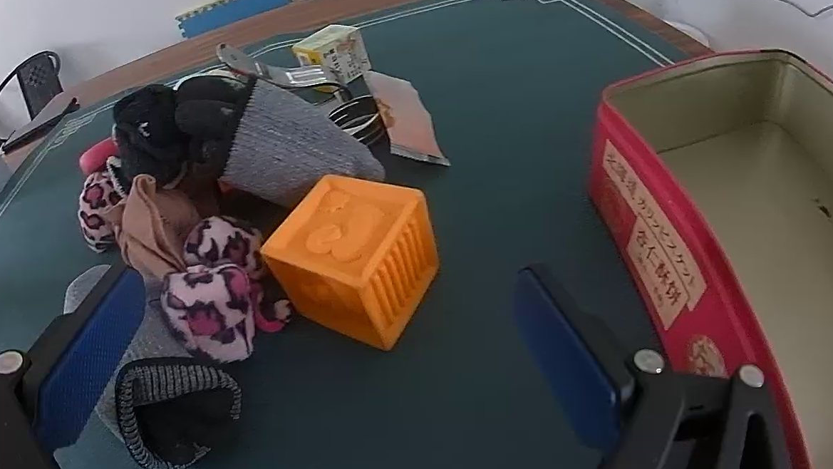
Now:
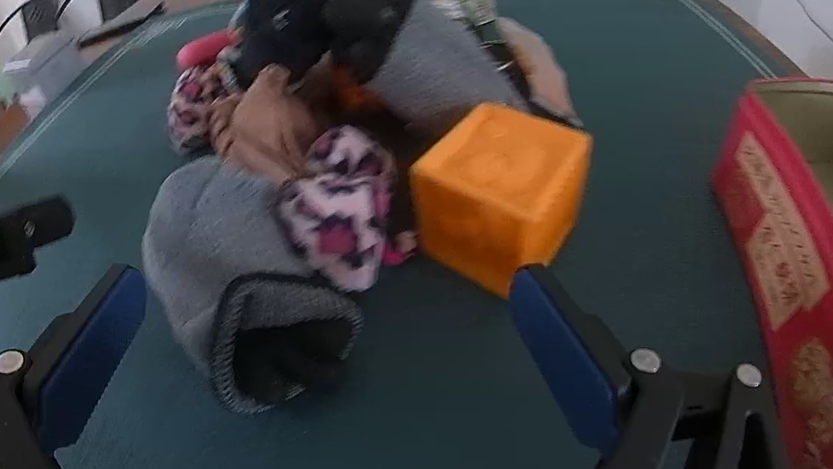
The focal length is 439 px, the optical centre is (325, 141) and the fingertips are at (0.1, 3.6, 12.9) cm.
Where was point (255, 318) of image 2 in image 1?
[144, 396]
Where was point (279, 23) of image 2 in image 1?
[143, 133]
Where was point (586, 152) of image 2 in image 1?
[418, 206]
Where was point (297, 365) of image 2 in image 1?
[191, 429]
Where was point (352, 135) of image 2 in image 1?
[216, 225]
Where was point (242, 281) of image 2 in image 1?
[127, 368]
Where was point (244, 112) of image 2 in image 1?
[128, 217]
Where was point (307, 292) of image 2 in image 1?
[180, 371]
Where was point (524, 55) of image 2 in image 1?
[387, 107]
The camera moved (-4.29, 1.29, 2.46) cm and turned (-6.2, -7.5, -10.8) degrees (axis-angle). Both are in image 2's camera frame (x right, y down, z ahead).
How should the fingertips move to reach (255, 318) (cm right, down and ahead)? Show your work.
Same point in image 1: (144, 396)
Lens distortion: too large to triangulate
Estimated depth ≈ 13.4 cm
Right of the camera ≈ -2.3 cm
Down from the camera ≈ 5.8 cm
From the fingertips = (right, down, depth) − fingertips = (-2.3, 5.8, 13.4) − (0.1, 3.6, 12.9) = (-2.4, 2.2, 0.5) cm
Would the fingertips close on that exact spot? no
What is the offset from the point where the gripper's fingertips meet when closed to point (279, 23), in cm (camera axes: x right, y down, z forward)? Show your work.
Same point in image 1: (143, 133)
Lens distortion: too large to triangulate
Estimated depth ≈ 20.7 cm
Right of the camera = (x − centre x) × depth ÷ focal length = (279 − 325) × 20.7 ÷ 439 = -2.2 cm
Down from the camera = (y − centre y) × depth ÷ focal length = (23 − 141) × 20.7 ÷ 439 = -5.6 cm
From the fingertips = (right, down, depth) − fingertips = (-2.2, -5.6, 20.7) − (0.1, 3.6, 12.9) = (-2.3, -9.2, 7.8) cm
Would the fingertips close on that exact spot? no
